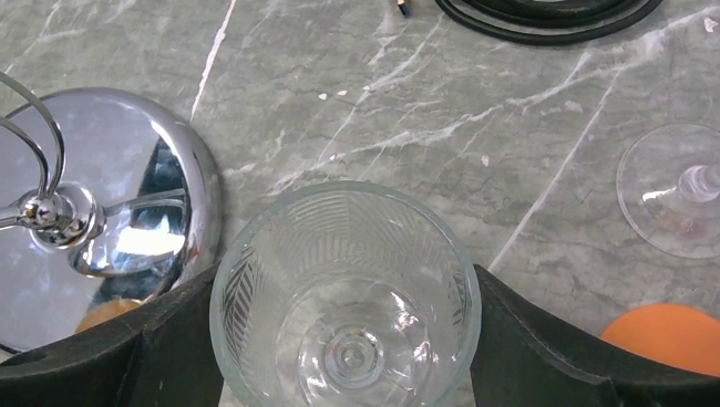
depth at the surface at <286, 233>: 13.5 centimeters
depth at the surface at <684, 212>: 23.0 centimeters
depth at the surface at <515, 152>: 24.6 centimeters
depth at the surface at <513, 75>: 25.6 centimeters
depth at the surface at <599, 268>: 22.9 centimeters
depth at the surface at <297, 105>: 26.5 centimeters
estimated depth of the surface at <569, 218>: 23.6 centimeters
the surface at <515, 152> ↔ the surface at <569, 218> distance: 4.3 centimeters
